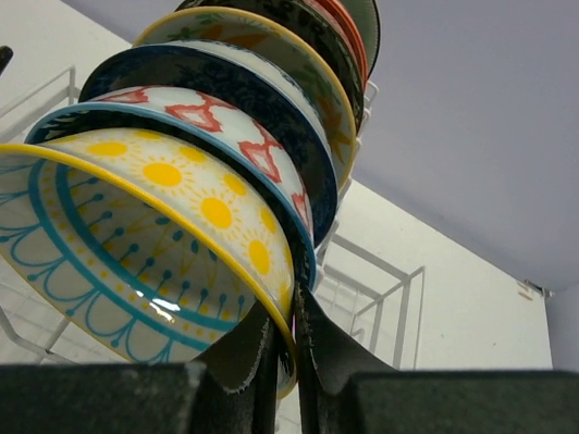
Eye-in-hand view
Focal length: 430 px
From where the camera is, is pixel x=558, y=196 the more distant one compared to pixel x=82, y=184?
Yep
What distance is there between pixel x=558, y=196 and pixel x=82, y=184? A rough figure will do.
~0.67m
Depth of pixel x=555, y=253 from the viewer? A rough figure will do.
~0.71m
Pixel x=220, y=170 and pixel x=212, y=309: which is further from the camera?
Pixel x=212, y=309
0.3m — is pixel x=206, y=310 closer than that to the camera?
Yep
